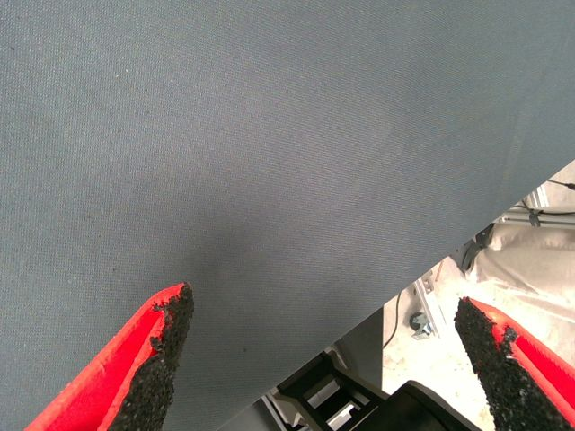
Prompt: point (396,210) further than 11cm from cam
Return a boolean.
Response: True

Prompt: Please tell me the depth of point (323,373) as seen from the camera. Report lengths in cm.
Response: Estimated at 67.8cm.

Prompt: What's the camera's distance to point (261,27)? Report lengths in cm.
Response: 16.0cm from the camera.

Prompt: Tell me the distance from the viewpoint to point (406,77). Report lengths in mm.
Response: It's about 195mm away.

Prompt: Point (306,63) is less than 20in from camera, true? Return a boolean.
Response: True

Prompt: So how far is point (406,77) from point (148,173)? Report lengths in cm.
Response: They're about 14.6cm apart.

